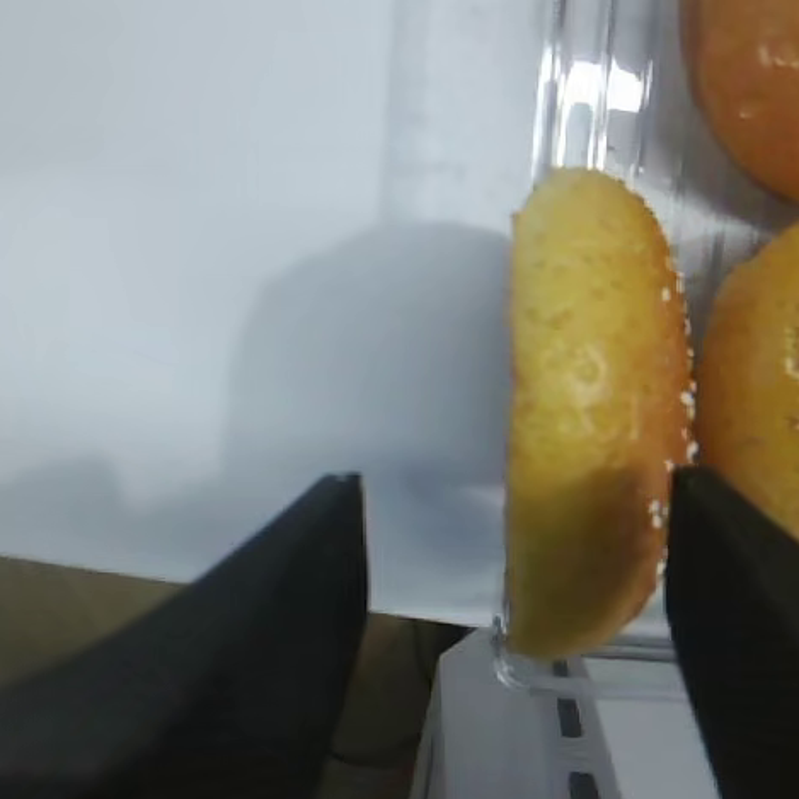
### How far away does the upright sesame bun sit from the point where this was shot, in cm? No need to be exact. Tell me briefly.
Estimated at 13 centimetres.

### Give me a length estimate for the upright sesame bun. I need it in cm. No need to be exact. Tell me briefly.
Roughly 8 centimetres.

